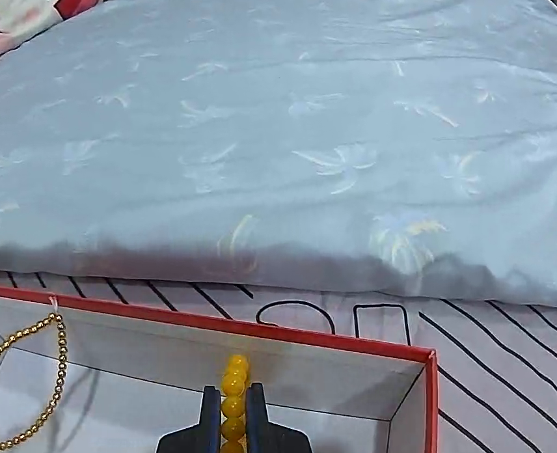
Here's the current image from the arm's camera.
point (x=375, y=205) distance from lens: 0.213 m
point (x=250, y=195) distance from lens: 0.225 m
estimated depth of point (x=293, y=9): 0.523 m
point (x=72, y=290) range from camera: 0.223 m
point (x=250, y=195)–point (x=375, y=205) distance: 0.068 m
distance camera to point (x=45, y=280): 0.228 m
